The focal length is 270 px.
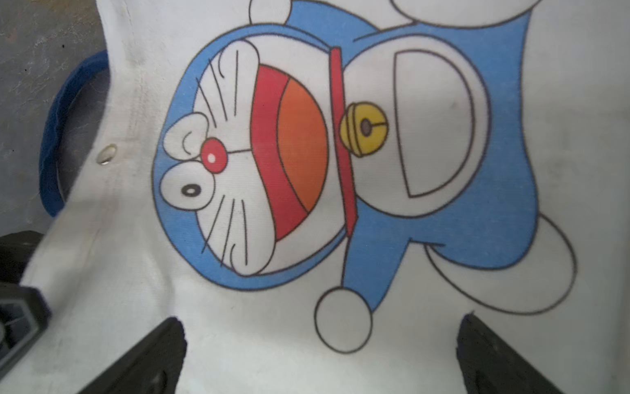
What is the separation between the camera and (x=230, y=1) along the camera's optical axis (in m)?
0.153

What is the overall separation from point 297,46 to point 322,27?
16mm

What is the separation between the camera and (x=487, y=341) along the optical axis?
8.4cm

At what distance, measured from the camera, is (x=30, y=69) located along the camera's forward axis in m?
0.291

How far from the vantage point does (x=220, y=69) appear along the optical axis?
0.521 ft

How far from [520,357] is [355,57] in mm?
128

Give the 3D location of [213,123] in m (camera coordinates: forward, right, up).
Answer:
(0.162, -0.060, 0.041)

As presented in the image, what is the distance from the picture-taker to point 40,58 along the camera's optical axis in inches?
11.20

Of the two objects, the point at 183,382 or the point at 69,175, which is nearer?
the point at 183,382

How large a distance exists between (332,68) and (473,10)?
0.068m

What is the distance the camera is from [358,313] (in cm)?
15.9

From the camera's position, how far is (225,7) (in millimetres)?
155

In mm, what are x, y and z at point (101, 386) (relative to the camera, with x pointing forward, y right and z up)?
(72, -54, -44)

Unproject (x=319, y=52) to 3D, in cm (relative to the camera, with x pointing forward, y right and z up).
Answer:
(14.1, 0.2, 7.1)

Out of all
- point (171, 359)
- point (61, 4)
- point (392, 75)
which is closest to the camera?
point (171, 359)

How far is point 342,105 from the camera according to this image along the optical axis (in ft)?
0.463

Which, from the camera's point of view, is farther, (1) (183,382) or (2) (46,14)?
(2) (46,14)

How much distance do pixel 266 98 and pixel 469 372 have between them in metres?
0.143

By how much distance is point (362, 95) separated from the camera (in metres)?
0.138

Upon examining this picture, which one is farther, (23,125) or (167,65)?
(23,125)

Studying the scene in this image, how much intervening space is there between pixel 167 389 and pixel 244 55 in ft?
0.482

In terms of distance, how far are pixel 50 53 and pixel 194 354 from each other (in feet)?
1.051

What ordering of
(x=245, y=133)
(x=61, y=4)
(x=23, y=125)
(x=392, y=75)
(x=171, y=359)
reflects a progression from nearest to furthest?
1. (x=171, y=359)
2. (x=392, y=75)
3. (x=245, y=133)
4. (x=61, y=4)
5. (x=23, y=125)
